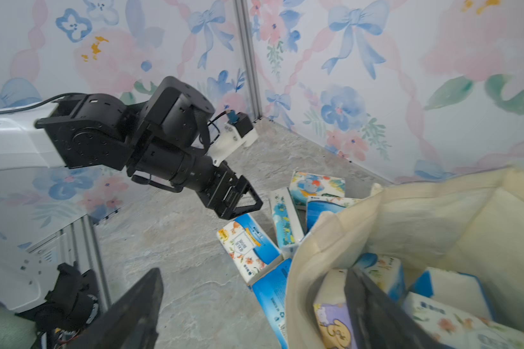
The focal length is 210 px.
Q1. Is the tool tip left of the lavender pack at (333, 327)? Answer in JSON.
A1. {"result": true}

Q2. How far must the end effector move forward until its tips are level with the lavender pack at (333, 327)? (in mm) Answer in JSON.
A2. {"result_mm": 71}

